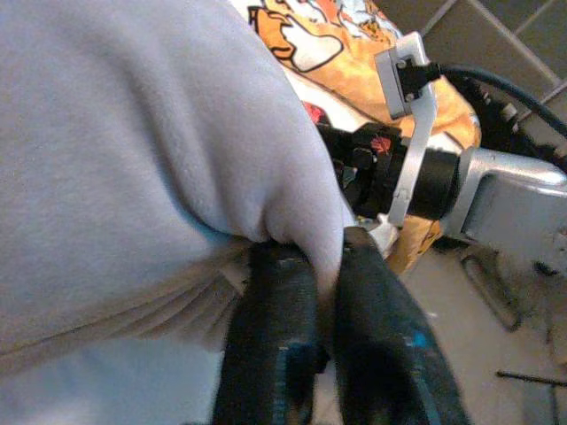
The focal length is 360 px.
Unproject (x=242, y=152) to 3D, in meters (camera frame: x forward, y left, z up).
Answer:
(0.074, 0.009, 0.012)

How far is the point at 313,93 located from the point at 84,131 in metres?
0.595

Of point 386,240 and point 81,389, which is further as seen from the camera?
point 386,240

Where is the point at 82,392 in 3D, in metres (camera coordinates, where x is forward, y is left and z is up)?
(0.206, 0.119, -0.104)

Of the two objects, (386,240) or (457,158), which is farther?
(386,240)

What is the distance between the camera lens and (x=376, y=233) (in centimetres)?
51.5

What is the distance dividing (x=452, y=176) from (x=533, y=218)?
0.051 m

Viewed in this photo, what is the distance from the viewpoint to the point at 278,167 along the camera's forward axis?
7.4 cm

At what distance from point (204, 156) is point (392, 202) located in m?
0.182

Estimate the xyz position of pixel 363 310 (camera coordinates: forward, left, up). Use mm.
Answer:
(63, -13, -17)

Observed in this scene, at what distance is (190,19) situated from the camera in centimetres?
7.8

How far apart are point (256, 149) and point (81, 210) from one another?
0.035 metres

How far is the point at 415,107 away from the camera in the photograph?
0.730 ft

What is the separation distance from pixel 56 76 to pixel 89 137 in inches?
0.48

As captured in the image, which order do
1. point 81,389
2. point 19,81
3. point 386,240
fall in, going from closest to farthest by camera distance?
1. point 19,81
2. point 81,389
3. point 386,240

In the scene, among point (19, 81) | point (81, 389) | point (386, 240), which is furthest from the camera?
point (386, 240)

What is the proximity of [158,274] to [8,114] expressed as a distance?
4.1 centimetres

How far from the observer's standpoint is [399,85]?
219mm

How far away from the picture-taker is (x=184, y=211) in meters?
0.078

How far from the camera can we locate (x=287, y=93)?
0.079m

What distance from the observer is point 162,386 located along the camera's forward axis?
23.4 cm

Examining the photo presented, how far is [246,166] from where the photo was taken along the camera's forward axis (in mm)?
74

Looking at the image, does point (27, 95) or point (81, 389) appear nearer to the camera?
point (27, 95)
